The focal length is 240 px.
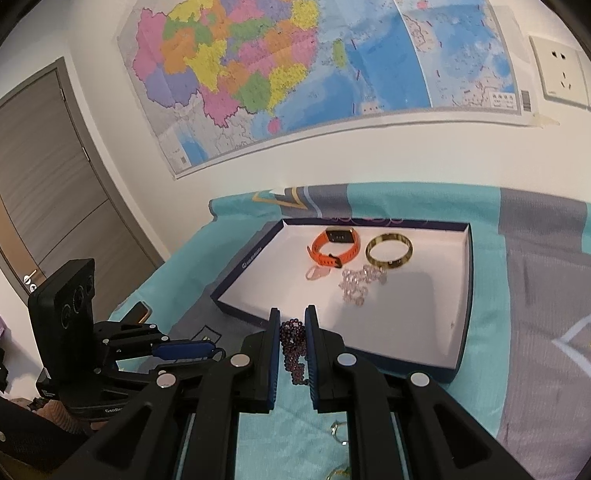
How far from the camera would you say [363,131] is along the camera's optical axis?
0.33 m

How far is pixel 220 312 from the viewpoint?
0.32m

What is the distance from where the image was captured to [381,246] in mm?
305

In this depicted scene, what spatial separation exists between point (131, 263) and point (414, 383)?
5.177ft

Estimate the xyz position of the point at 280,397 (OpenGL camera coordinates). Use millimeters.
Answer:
(-13, -146, -188)

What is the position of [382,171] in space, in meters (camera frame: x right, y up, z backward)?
(0.140, 0.111, -0.357)

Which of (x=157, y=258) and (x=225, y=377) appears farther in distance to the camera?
(x=157, y=258)

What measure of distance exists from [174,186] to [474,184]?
0.89m

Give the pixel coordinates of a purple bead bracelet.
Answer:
[294,349]

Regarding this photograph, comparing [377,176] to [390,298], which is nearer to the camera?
[390,298]

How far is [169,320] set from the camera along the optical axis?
0.34 metres

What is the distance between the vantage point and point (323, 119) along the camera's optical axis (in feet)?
1.17

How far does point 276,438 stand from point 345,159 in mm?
398

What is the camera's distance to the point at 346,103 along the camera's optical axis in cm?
31.6

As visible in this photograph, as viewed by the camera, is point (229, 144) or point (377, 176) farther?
point (229, 144)

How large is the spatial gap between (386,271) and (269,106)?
344mm

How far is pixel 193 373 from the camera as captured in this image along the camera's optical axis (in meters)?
0.07

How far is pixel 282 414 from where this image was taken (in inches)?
6.79
